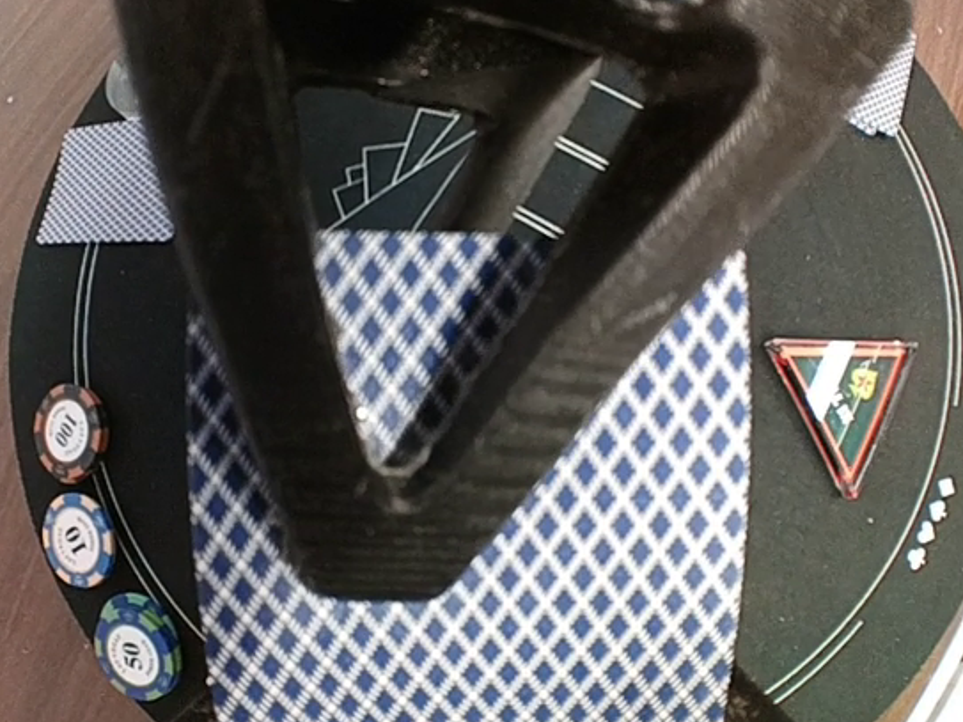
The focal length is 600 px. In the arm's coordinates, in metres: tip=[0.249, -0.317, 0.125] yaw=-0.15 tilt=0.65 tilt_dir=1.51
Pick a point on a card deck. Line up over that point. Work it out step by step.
Card deck: at (603, 575)
Where the gripper would land: (482, 653)
Error right in the picture ≈ 0.015 m
Error up in the picture ≈ 0.020 m
Picture right, in the arm's axes = (cos(yaw), sin(yaw)) = (cos(-0.15), sin(-0.15)) = (0.989, -0.149)
Picture up, in the arm's axes = (-sin(yaw), cos(yaw)) = (0.149, 0.989)
Move = error right × picture right + error up × picture up = 0.015 × (0.989, -0.149) + 0.020 × (0.149, 0.989) = (0.018, 0.018) m
Target = tip + move = (0.249, -0.317) + (0.018, 0.018) = (0.267, -0.299) m
Length of the move = √(0.018² + 0.018²) = 0.025 m
Lined up before moving (within 0.02 m)? 0.025 ≥ 0.02, so no
